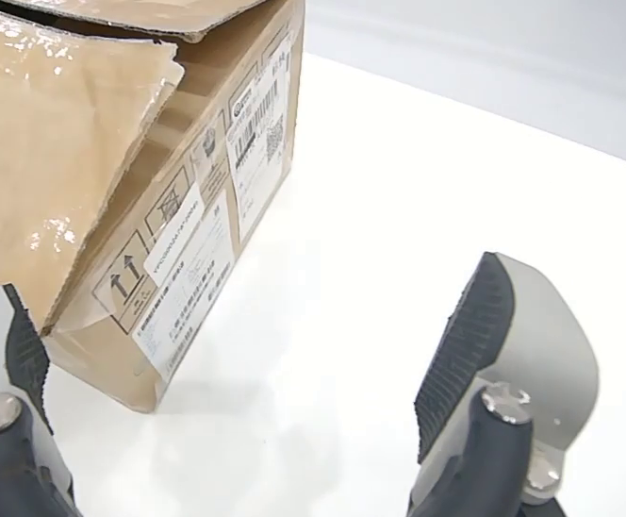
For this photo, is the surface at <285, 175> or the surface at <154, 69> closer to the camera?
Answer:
the surface at <154, 69>
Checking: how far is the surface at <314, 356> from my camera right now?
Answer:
32.2cm
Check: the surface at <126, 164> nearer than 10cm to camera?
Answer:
no
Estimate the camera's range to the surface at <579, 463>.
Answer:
30.3cm
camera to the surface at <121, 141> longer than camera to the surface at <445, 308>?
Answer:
no
